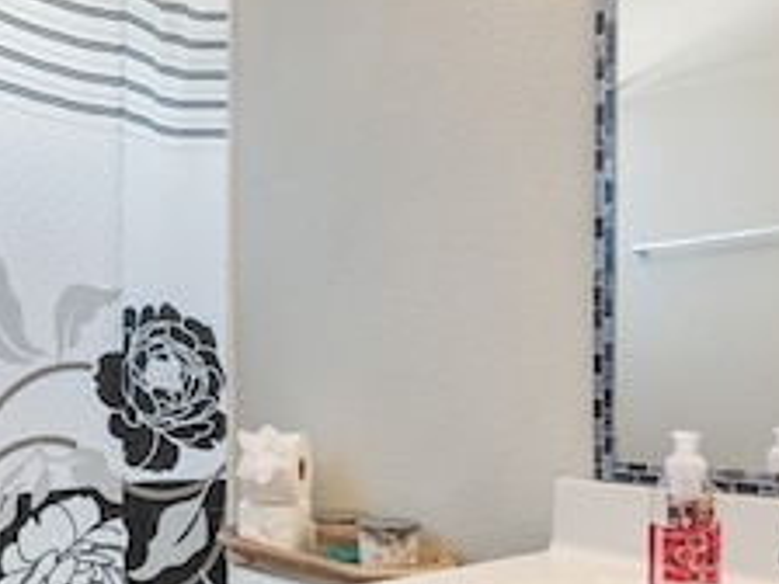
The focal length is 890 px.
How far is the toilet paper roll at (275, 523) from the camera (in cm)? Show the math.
Opposite edges: (234, 523), (316, 529)
True size ≈ 14.5 cm
Size in the image = √((316 - 234)² + (529 - 523)²) = 82 px
Distance from the camera = focal length × true size / size in the image = 890 × 14.5 / 82 = 157.4 cm
